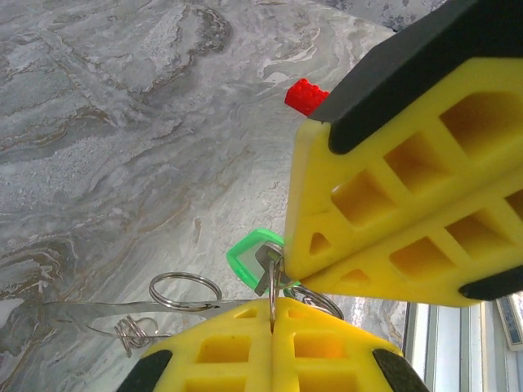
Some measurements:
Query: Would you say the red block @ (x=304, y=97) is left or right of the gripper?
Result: Looks like right.
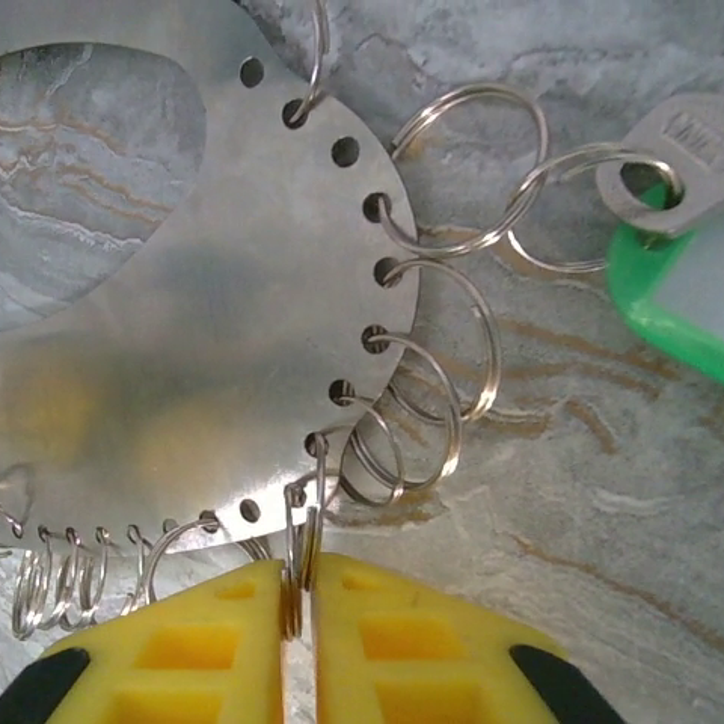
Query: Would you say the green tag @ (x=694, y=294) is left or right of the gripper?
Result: Looks like right.
